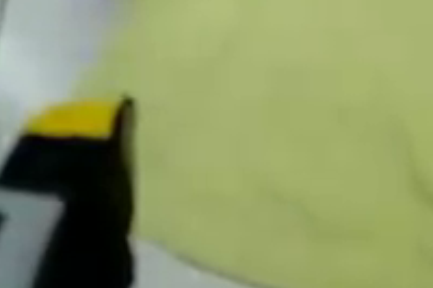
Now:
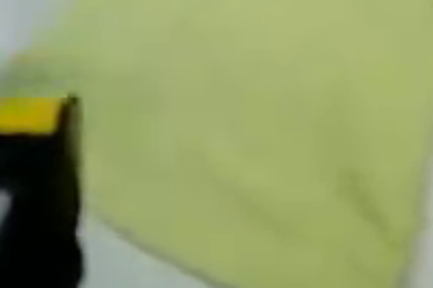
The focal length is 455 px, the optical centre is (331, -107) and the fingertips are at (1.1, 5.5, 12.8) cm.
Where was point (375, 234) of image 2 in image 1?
out of view
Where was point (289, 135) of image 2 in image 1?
[342, 140]
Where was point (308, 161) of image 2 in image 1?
[364, 162]
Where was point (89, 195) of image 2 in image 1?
[142, 204]
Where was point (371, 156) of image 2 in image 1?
[424, 150]
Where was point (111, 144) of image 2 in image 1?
[167, 170]
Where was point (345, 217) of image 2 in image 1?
[408, 212]
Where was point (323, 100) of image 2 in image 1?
[369, 102]
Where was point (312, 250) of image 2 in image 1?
[376, 250]
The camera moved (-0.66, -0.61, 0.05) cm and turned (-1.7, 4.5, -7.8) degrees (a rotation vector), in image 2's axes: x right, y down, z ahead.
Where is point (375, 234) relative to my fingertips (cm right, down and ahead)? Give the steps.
Match in image 1: out of view, so can't triangulate
Depth by eye ≈ 13.9 cm
Right of the camera ≈ 1.7 cm
Down from the camera ≈ 13.2 cm
Offset = (right, down, depth) - fingertips = (1.7, 13.2, 13.9) - (1.1, 5.5, 12.8) = (0.6, 7.7, 1.1) cm
Between the fingers? no
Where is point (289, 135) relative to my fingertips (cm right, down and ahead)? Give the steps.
Match in image 1: (342, 140)
Lens distortion: too large to triangulate
Depth by eye ≈ 19.3 cm
Right of the camera ≈ -2.0 cm
Down from the camera ≈ 11.4 cm
Offset = (right, down, depth) - fingertips = (-2.0, 11.4, 19.3) - (1.1, 5.5, 12.8) = (-3.1, 5.9, 6.5) cm
Between the fingers? no
